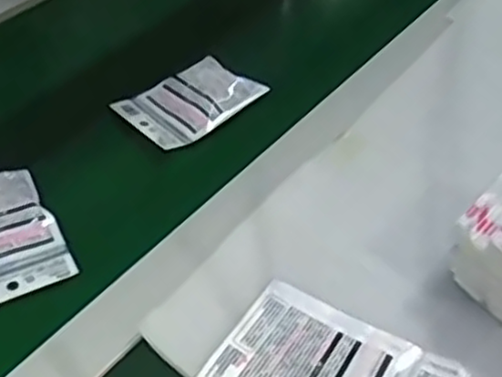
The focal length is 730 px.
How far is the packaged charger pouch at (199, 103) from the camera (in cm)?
73.7
